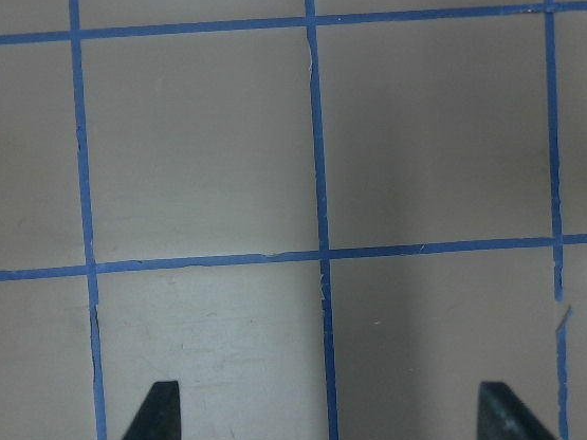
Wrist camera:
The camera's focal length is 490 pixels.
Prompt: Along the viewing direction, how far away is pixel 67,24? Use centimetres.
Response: About 49.7 cm from the camera.

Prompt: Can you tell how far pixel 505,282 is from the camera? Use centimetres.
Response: Somewhere near 51.1 cm.

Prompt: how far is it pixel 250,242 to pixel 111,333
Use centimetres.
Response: It comes to 17.4 cm.

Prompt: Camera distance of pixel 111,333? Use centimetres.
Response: Around 51.1 cm.

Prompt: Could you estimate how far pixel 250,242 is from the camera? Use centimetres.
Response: 50.9 cm or so.

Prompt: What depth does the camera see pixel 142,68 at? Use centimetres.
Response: 50.0 cm from the camera.

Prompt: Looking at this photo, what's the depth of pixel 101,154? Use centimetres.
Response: It's 50.4 cm away.

